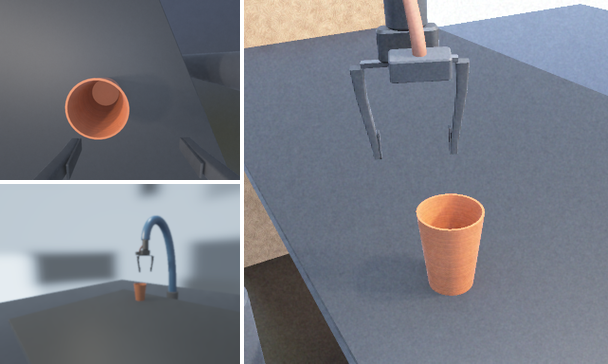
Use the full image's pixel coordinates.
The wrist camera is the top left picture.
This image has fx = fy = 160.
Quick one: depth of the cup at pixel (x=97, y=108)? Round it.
30 centimetres.

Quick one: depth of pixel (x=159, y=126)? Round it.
33 centimetres.

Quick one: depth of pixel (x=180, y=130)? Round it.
34 centimetres.

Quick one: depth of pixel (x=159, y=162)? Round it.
35 centimetres.

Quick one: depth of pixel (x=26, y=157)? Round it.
35 centimetres.

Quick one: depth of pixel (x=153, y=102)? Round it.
32 centimetres.

